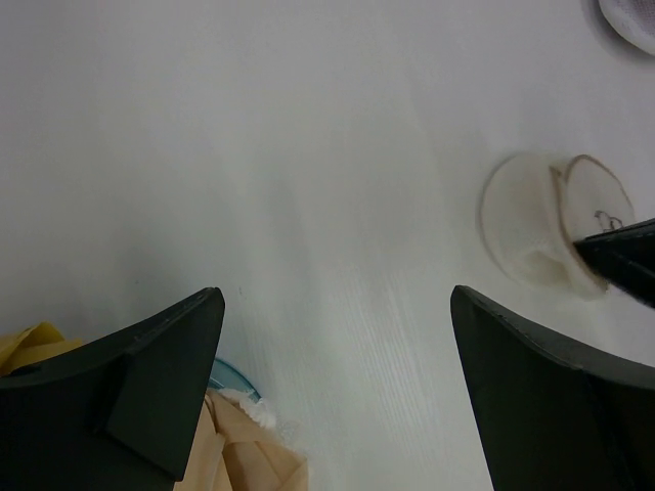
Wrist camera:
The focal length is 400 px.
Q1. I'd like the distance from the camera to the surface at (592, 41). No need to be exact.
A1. 53 centimetres

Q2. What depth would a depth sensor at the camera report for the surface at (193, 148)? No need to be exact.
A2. 37 centimetres

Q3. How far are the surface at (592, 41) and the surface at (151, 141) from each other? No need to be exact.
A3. 57 centimetres

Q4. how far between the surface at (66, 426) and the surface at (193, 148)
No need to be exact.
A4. 33 centimetres

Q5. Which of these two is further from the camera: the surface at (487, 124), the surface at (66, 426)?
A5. the surface at (487, 124)

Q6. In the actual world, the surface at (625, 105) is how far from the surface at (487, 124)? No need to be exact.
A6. 22 centimetres

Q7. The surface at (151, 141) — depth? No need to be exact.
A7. 36 centimetres

